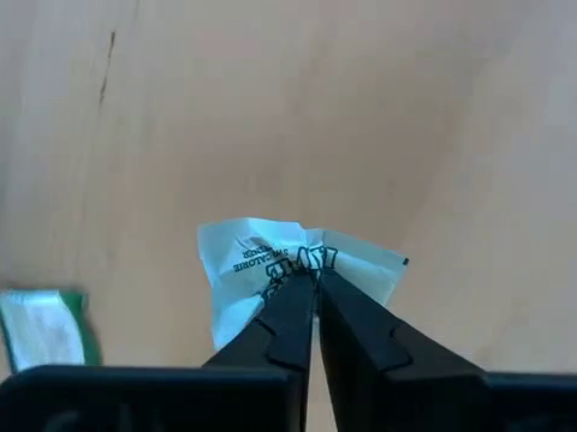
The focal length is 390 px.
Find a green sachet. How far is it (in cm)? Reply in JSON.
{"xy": [46, 330], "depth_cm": 15.9}
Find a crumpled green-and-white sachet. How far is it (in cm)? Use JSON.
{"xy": [291, 255], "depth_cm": 10.8}
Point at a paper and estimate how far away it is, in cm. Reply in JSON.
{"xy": [259, 255], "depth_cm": 11.2}
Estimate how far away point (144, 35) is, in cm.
12.4
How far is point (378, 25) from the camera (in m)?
0.117
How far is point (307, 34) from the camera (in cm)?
11.9
